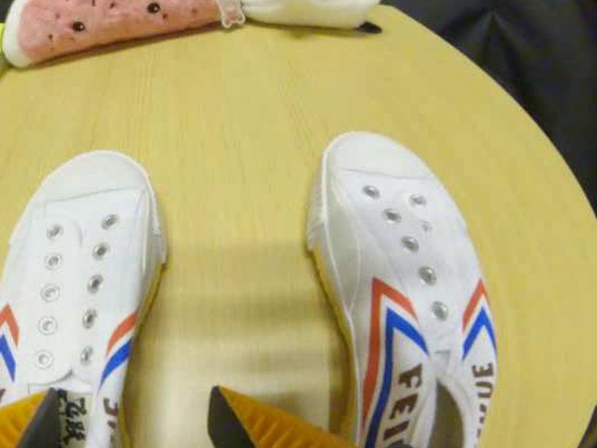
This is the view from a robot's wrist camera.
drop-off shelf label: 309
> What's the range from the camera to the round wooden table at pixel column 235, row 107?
I'd estimate 11.3 in.
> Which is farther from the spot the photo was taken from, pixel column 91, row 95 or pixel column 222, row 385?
Pixel column 91, row 95 is more distant.
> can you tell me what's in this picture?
a pair of white canvas shoes with red and blue stripes sits on a light wood table with a rounded edge, with a pink watermelon-patterned item and something white behind them and orange-and-black gripper fingers at the bottom.
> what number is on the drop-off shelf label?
the drop-off shelf label is 309.
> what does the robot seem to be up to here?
it looks like it's handling or arranging a pair of shoes on a table.
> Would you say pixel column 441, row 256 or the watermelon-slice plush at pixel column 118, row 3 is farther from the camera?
It's the watermelon-slice plush at pixel column 118, row 3.
